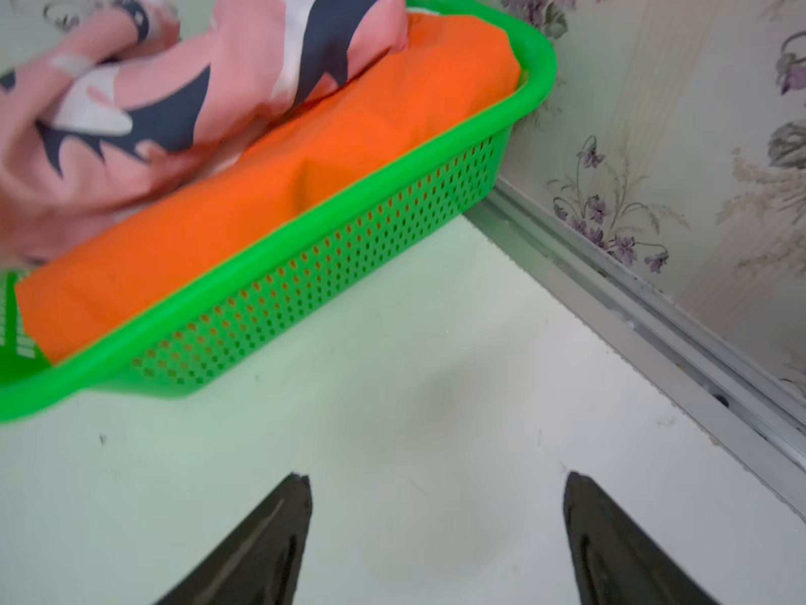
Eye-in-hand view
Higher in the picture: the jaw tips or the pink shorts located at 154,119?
The pink shorts located at 154,119.
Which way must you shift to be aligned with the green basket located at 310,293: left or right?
Left.
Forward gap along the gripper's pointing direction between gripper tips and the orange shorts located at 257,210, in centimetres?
12.2 centimetres.
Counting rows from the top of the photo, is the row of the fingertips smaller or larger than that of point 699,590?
Smaller.
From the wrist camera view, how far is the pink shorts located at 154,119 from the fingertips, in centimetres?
21.7 centimetres.
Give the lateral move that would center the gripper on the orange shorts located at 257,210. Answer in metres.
Left by 0.094 metres.
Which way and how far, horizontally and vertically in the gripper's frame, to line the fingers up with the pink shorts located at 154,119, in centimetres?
Left by 14.6 centimetres, up by 8.8 centimetres.
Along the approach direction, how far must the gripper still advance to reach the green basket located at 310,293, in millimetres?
138 millimetres.
